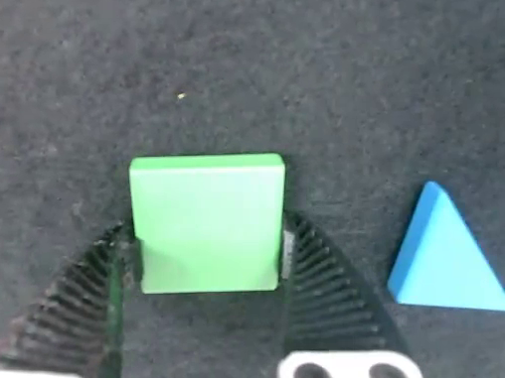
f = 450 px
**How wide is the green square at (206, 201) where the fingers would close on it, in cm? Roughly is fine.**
4 centimetres

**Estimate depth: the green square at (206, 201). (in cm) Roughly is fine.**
Roughly 11 centimetres.

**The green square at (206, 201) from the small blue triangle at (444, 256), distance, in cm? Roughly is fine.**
Roughly 7 centimetres.

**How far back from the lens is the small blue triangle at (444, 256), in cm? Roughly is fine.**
I'd estimate 12 centimetres.

